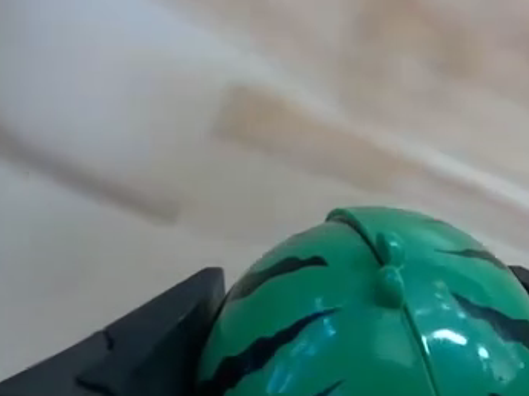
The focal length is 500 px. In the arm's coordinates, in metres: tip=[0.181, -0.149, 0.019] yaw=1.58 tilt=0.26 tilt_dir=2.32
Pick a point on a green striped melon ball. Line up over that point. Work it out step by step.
Green striped melon ball: pixel (377, 349)
Where the gripper would land: (373, 294)
Gap right in the picture ≈ -0.013 m
Gap up in the picture ≈ 0.008 m (measured parallel to the ground, though from here the point appears below the landing spot)
Picture right, in the arm's axes = (cos(yaw), sin(yaw)) = (cos(1.58), sin(1.58)) = (-0.009, 1.000)
Picture up, in the arm's axes = (-sin(yaw), cos(yaw)) = (-1.000, -0.009)
Move = gap right × picture right + gap up × picture up = -0.013 × (-0.009, 1.000) + 0.008 × (-1.000, -0.009) = (-0.008, -0.013) m
Target = tip + move = (0.181, -0.149) + (-0.008, -0.013) = (0.173, -0.162) m
Length of the move = √((-0.008)² + (-0.013)²) = 0.015 m
Lined up already (within 0.02 m)? 0.015 < 0.02, so yes
